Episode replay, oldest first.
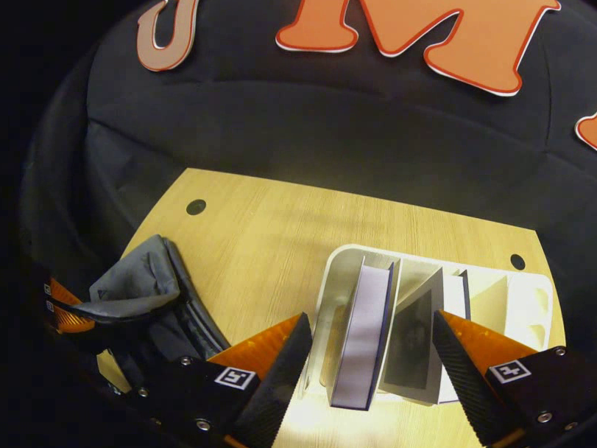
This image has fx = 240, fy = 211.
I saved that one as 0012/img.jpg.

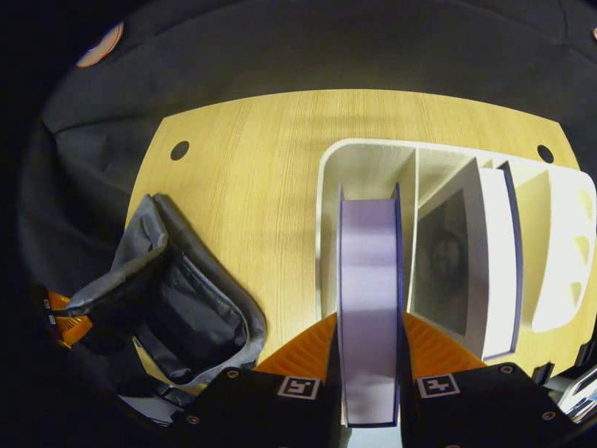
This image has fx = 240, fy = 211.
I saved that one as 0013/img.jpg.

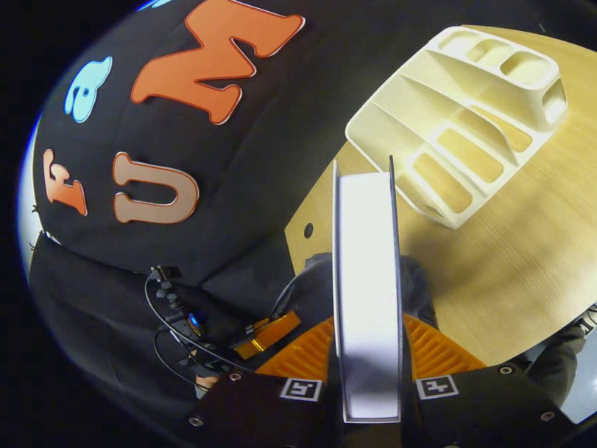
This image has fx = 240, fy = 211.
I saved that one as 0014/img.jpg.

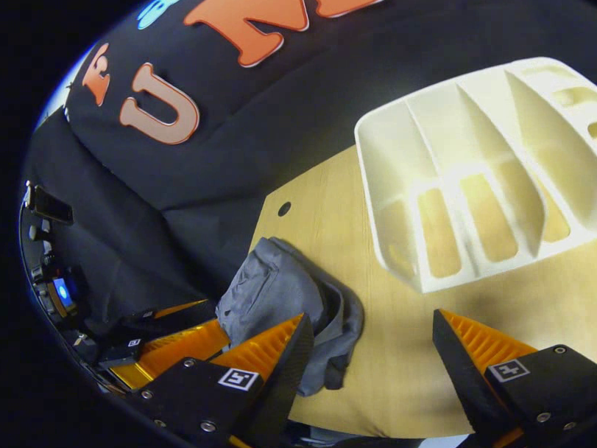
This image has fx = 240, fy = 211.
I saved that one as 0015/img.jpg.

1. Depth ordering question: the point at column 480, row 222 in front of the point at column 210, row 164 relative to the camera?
Yep
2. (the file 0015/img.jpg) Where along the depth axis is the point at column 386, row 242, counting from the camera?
232 millimetres
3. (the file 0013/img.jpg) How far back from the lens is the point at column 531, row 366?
197 millimetres
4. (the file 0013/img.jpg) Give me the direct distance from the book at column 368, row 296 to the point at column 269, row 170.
361 millimetres
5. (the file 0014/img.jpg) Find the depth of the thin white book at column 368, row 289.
99 millimetres
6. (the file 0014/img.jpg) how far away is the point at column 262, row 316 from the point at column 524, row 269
973 millimetres
